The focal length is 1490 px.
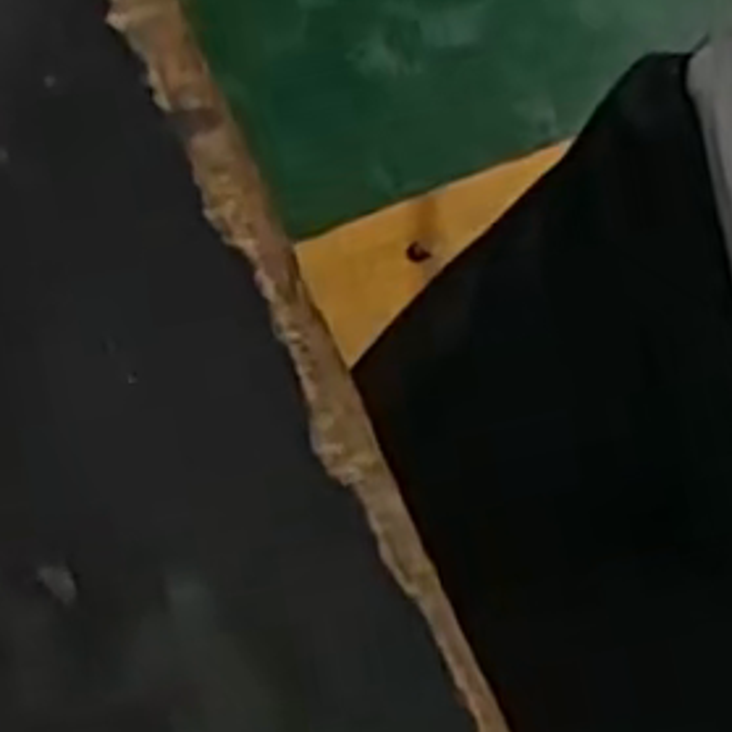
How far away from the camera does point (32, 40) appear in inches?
11.69

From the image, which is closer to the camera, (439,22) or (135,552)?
(135,552)

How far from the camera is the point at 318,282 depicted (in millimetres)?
602

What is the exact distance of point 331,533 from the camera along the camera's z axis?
0.890 ft

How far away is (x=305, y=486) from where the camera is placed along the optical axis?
0.896 ft

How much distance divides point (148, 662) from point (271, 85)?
85.2cm

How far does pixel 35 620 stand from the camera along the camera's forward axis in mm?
268

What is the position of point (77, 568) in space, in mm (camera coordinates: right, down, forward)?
(-53, 37, 270)

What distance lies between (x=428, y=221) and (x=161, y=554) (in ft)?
1.178

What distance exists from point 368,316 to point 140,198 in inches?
12.30

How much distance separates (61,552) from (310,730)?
56 mm

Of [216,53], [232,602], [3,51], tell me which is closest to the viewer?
[232,602]

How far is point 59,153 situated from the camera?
0.292 metres

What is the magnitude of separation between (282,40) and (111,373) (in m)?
0.839

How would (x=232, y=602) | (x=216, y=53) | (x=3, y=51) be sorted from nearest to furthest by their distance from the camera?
(x=232, y=602) → (x=3, y=51) → (x=216, y=53)

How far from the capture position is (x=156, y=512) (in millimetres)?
272

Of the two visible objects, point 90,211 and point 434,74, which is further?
point 434,74

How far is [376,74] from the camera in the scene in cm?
108.7

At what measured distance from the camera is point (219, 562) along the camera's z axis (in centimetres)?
27.0

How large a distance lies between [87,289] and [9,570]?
0.056 m

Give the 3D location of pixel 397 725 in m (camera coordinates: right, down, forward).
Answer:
(0.006, 0.064, 0.264)

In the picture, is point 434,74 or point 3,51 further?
point 434,74

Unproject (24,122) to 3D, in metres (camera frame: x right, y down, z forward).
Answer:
(-0.067, -0.048, 0.294)
